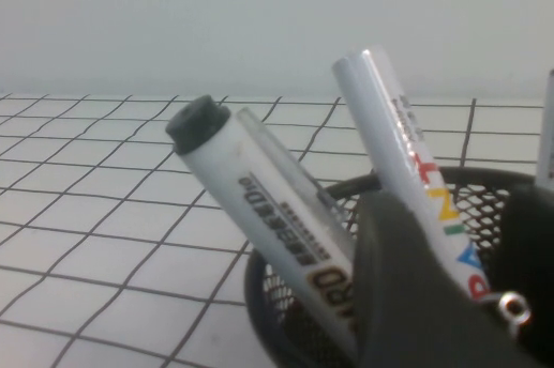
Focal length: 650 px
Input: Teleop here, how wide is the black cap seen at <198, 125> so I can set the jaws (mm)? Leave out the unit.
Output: 13
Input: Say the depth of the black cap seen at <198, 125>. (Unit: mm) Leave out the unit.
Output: 140
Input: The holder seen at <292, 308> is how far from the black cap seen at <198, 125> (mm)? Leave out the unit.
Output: 54
